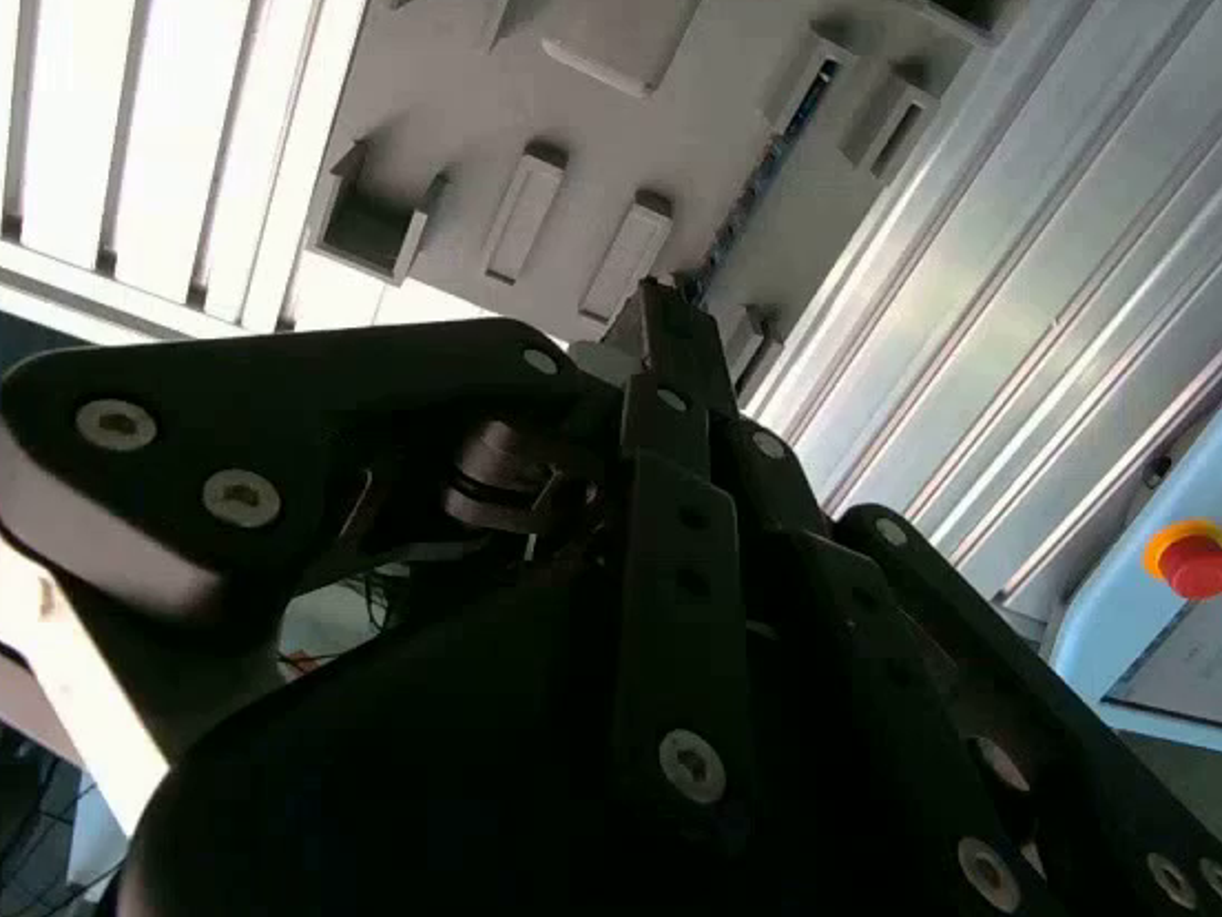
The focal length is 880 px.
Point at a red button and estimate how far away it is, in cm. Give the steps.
Pixel: (1196, 565)
Edges: (1174, 590), (1218, 546)
Apparent span = √((1218 − 1174)² + (590 − 546)²) = 62 px
True span ≈ 2.9 cm
Distance = focal length × true span / apparent span = 880 × 2.9 / 62 = 41.2 cm
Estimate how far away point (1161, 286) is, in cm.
37.4
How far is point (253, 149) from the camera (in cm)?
35.6
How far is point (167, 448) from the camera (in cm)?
7.8
